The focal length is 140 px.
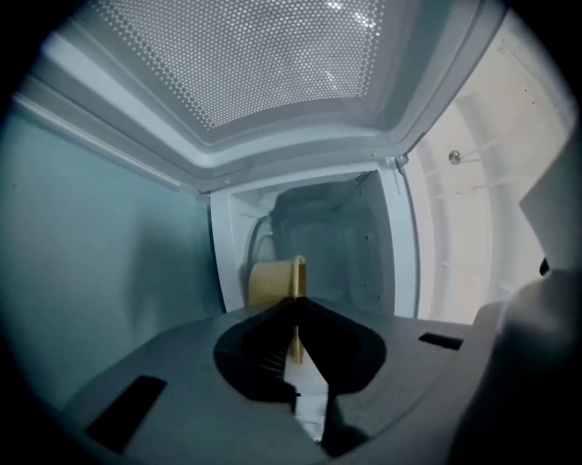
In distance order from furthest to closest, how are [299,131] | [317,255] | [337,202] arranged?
1. [317,255]
2. [337,202]
3. [299,131]

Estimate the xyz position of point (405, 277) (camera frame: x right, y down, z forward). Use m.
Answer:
(0.124, 0.051, 0.122)

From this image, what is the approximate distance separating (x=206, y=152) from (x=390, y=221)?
18.8 centimetres

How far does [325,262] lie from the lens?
372 mm

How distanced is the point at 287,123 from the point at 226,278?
17.0 centimetres

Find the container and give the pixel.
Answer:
(272, 281)

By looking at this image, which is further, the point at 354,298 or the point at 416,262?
the point at 354,298

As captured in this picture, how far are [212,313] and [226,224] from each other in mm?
122

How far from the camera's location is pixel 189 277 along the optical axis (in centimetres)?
13.3

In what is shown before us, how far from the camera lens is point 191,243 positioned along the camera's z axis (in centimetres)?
14.4

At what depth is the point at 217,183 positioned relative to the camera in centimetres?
13.6

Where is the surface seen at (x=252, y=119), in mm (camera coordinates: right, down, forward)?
(-28, -79, 78)

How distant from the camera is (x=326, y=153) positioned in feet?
0.364

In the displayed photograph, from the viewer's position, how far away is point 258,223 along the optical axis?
0.741 ft

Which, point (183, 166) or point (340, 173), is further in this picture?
point (340, 173)

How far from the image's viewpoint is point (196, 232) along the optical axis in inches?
6.08

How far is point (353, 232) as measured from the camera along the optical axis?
1.030 ft

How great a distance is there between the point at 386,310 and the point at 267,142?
22.3cm
